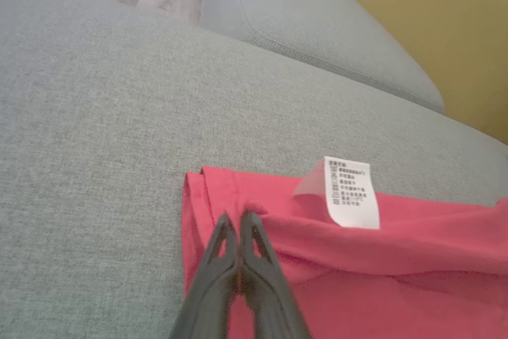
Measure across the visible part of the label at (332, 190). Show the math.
Actual size ≈ 3.8 cm
Edge pixels: (299, 185), (376, 198)
Size in pixels = √((376 - 299)² + (198 - 185)²) = 78 px
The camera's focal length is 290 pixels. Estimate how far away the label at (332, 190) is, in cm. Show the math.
Distance from the camera = focal length × actual size / size in pixels = 290 × 3.8 / 78 = 14.1 cm
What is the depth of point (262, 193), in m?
0.166
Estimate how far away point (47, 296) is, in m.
0.114
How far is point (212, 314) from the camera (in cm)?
6.4
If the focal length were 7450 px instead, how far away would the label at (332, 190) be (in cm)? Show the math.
Distance from the camera = focal length × actual size / size in pixels = 7450 × 3.8 / 78 = 362.9 cm
